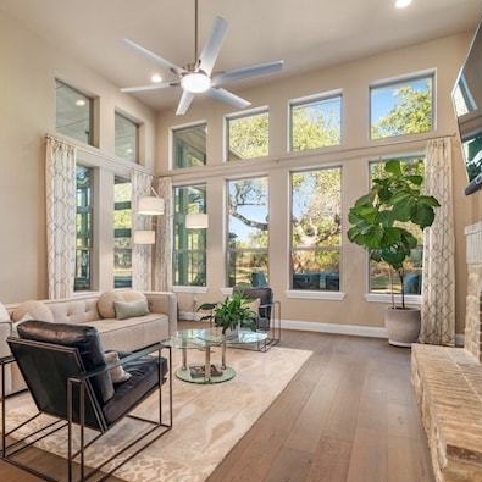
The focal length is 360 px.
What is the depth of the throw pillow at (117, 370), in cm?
221.5
